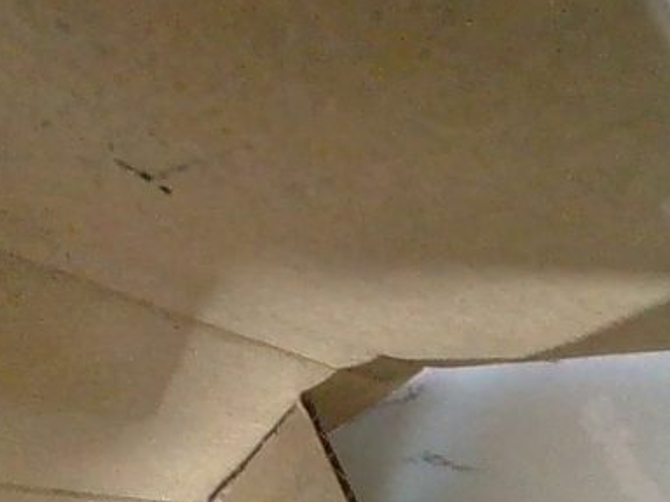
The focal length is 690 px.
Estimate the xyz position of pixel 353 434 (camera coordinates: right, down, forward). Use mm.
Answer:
(3, 32, 118)

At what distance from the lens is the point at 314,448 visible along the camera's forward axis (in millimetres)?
104

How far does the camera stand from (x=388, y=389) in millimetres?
114

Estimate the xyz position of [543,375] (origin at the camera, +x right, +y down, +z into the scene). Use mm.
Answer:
(30, 18, 102)

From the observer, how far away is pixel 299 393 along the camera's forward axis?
0.343ft

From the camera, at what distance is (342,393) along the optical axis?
10.9cm

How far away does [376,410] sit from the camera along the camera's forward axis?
0.117 metres

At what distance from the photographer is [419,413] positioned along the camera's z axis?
0.366ft

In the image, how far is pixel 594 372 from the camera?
0.098 metres

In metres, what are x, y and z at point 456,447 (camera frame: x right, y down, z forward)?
(0.019, 0.031, 0.107)

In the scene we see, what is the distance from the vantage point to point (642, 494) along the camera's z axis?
90mm

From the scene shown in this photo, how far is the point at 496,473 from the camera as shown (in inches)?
4.01
